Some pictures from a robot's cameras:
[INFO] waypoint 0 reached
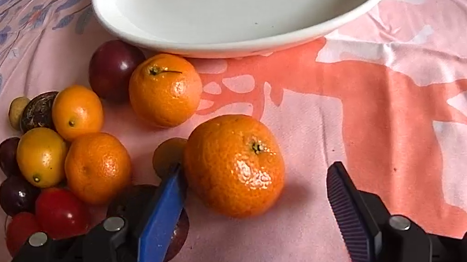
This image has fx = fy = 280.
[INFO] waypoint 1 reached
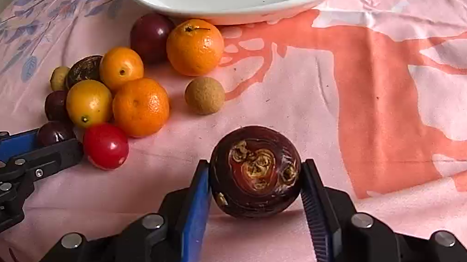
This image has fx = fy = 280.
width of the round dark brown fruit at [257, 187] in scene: 36 millimetres
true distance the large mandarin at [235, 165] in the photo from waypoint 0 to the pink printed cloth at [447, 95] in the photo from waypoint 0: 133 millimetres
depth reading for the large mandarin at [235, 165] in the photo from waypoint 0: 102 millimetres
